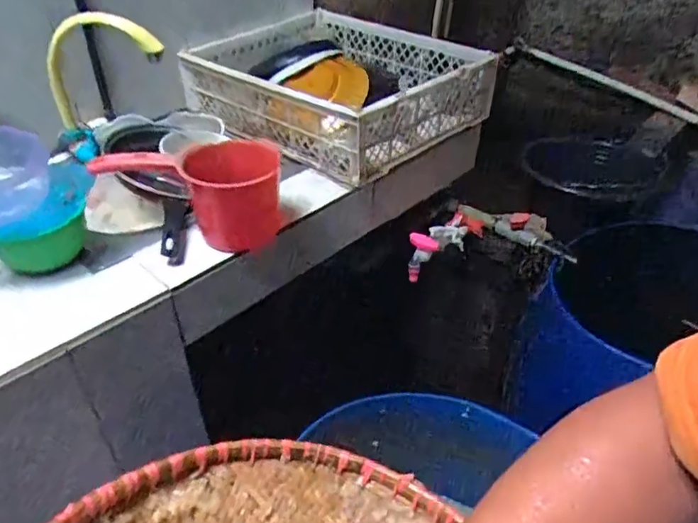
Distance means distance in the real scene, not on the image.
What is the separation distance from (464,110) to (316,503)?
0.828m

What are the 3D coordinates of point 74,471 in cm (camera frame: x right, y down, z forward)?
(-35.7, 27.4, 73.2)

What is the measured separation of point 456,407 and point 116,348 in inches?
21.46

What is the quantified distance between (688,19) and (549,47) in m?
0.592

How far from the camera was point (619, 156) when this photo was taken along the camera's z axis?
1.289 metres

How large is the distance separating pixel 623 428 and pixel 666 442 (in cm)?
2.3

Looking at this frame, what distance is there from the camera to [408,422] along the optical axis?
3.122 feet

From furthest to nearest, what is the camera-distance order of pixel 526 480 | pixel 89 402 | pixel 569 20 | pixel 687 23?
pixel 687 23, pixel 569 20, pixel 89 402, pixel 526 480

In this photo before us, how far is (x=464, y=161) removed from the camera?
3.779 feet

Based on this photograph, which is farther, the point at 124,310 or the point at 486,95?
the point at 486,95

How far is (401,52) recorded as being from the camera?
3.751 feet

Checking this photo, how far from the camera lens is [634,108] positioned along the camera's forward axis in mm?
1814

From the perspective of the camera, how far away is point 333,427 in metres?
0.971

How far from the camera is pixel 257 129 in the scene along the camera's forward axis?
105.3 centimetres

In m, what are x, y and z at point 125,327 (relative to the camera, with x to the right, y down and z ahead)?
(-0.282, 0.084, 0.713)

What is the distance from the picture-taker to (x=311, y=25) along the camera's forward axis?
1.216 meters

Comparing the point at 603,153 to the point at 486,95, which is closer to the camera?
the point at 486,95

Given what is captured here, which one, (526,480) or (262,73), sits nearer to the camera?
(526,480)

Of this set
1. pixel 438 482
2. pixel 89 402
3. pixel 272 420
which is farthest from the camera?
pixel 272 420

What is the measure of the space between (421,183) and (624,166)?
56.0 cm

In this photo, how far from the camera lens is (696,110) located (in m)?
1.765

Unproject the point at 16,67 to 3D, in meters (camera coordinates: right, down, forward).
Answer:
(-0.626, -0.366, 1.061)

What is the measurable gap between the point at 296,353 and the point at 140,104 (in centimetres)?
61.9
